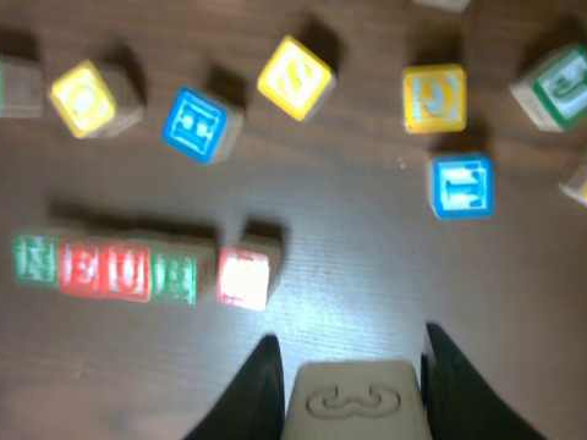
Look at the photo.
The block near (296, 83) measures 3.4 centimetres across.
The blue cube near (459, 172) has a width of 3.4 centimetres.
The breadth of the yellow-faced cube near (434, 83) is about 3.1 centimetres.
